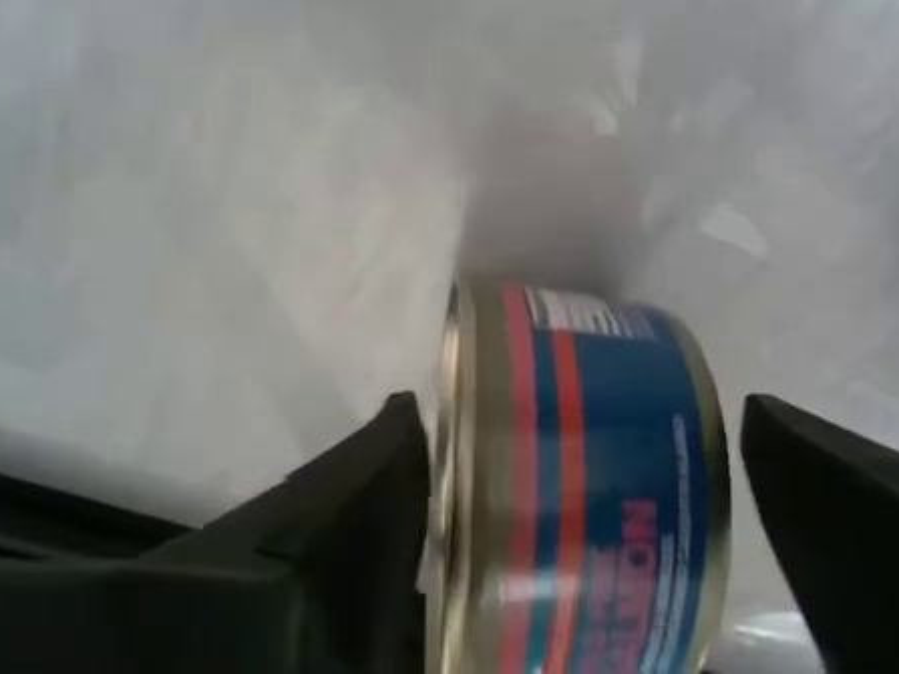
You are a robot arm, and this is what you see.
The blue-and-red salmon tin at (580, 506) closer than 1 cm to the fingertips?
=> no
